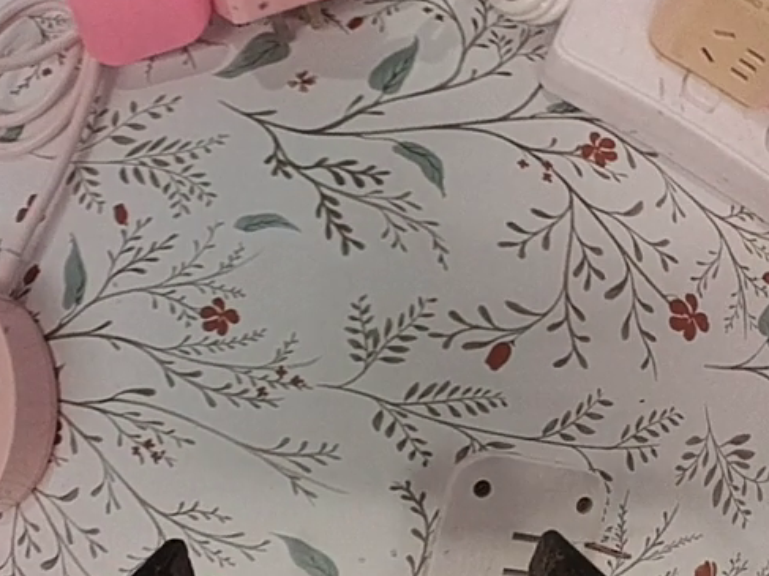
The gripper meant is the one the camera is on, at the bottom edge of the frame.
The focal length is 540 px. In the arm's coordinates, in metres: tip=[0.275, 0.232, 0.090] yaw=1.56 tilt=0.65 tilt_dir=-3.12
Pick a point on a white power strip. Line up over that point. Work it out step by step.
White power strip: at (668, 103)
Where the gripper would land: (366, 495)
Gap right in the image ≈ 0.118 m
Gap up in the image ≈ 0.133 m
Image right, in the arm's axes = (cos(yaw), sin(yaw)) = (cos(1.56), sin(1.56)) = (0.011, 1.000)
Image up, in the arm's axes = (-sin(yaw), cos(yaw)) = (-1.000, 0.011)
Move = gap right × image right + gap up × image up = 0.118 × (0.011, 1.000) + 0.133 × (-1.000, 0.011) = (-0.132, 0.119) m
New position = tip + move = (0.275, 0.232) + (-0.132, 0.119) = (0.143, 0.351) m
Length of the move = √((-0.132)² + 0.119²) = 0.178 m
Lined up already (within 0.02 m)? 0.178 ≥ 0.02, so no
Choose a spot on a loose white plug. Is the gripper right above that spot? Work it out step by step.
Loose white plug: at (518, 546)
Where the gripper would land: (366, 495)
Gap right in the image ≈ 0.049 m
Gap up in the image ≈ -0.017 m
Image right, in the arm's axes = (cos(yaw), sin(yaw)) = (cos(1.56), sin(1.56)) = (0.011, 1.000)
Image up, in the arm's axes = (-sin(yaw), cos(yaw)) = (-1.000, 0.011)
Move = gap right × image right + gap up × image up = 0.049 × (0.011, 1.000) + (-0.017) × (-1.000, 0.011) = (0.018, 0.049) m
New position = tip + move = (0.275, 0.232) + (0.018, 0.049) = (0.293, 0.281) m
Length of the move = √(0.018² + 0.049²) = 0.052 m
Lined up (within 0.02 m)? 0.052 ≥ 0.02, so no
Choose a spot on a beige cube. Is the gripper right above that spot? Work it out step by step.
Beige cube: at (739, 0)
Where the gripper would land: (366, 495)
Gap right in the image ≈ 0.126 m
Gap up in the image ≈ 0.146 m
Image right, in the arm's axes = (cos(yaw), sin(yaw)) = (cos(1.56), sin(1.56)) = (0.011, 1.000)
Image up, in the arm's axes = (-sin(yaw), cos(yaw)) = (-1.000, 0.011)
Move = gap right × image right + gap up × image up = 0.126 × (0.011, 1.000) + 0.146 × (-1.000, 0.011) = (-0.145, 0.128) m
New position = tip + move = (0.275, 0.232) + (-0.145, 0.128) = (0.130, 0.360) m
Length of the move = √((-0.145)² + 0.128²) = 0.193 m
Lined up (within 0.02 m)? 0.193 ≥ 0.02, so no
